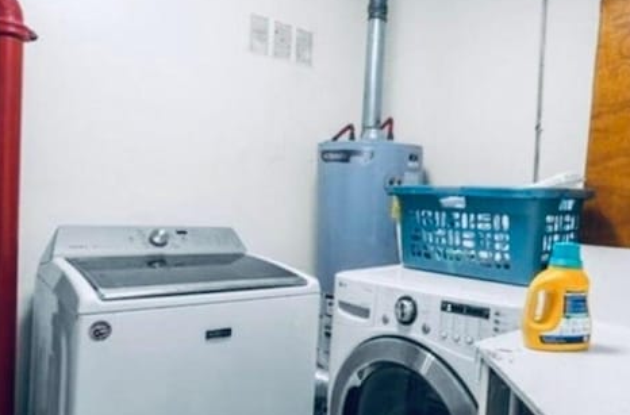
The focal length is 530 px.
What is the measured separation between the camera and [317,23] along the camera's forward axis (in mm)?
2613

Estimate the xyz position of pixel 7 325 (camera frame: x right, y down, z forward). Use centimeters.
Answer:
(-94, 36, 157)

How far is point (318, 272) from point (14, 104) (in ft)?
4.91

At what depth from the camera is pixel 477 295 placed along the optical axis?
5.01ft

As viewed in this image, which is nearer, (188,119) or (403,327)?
(403,327)

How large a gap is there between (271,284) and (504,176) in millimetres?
1279

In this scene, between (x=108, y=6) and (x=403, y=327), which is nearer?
(x=403, y=327)

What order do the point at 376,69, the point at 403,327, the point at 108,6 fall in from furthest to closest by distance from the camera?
the point at 376,69 > the point at 108,6 > the point at 403,327

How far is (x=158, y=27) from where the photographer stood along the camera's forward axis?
208cm

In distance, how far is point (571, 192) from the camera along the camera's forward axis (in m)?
1.73

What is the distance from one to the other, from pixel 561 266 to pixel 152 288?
1.03 m

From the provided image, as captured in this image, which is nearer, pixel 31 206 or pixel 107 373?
pixel 107 373

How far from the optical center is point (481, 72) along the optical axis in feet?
8.17

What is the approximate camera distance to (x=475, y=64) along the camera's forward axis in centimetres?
252

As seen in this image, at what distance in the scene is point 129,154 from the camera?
2.03 metres

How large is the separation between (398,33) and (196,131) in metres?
1.26

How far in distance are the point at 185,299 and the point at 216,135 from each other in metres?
1.00

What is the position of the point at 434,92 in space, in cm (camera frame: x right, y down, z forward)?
(59, -57, 267)

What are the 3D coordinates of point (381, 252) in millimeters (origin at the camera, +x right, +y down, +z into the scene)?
(297, 199, 2385)

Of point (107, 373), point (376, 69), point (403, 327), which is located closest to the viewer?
point (107, 373)

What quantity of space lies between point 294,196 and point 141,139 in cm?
81

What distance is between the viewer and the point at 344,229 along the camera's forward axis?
238 cm

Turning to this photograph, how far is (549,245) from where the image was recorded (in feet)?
5.58
